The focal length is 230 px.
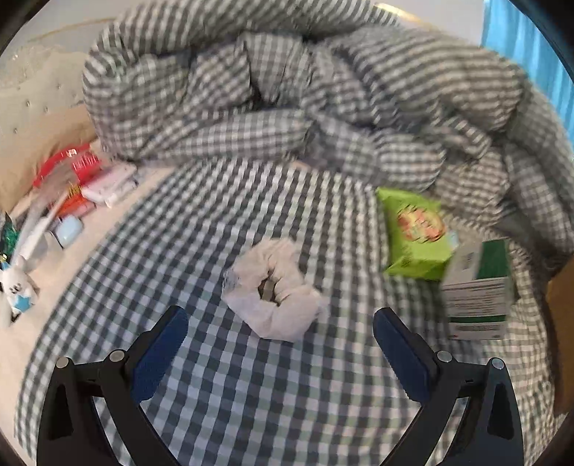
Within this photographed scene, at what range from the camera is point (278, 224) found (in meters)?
0.277

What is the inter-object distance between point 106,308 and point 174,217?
0.141m

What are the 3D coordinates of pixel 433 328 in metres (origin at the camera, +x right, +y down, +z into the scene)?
(0.162, 0.101, 0.194)

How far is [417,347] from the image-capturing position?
68mm

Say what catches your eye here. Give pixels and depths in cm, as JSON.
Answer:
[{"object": "crumpled white tissue", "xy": [276, 290], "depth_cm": 19.0}, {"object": "checked bedsheet", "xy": [252, 396], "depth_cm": 13.8}]

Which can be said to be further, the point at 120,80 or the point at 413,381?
the point at 120,80

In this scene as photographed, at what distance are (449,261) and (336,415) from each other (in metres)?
0.207

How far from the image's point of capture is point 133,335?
153mm

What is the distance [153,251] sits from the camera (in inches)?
8.62

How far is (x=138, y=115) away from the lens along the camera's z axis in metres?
0.248

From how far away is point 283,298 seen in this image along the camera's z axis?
0.604 feet

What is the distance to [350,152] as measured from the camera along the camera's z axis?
0.327 metres

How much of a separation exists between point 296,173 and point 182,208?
0.176 metres

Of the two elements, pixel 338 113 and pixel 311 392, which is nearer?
pixel 311 392

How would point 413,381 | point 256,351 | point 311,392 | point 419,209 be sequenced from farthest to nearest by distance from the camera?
point 419,209 > point 256,351 > point 311,392 > point 413,381

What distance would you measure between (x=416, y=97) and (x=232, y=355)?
0.387 metres

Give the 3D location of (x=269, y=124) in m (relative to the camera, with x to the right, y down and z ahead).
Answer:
(-0.027, -0.169, 0.325)

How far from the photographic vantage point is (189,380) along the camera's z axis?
0.139m
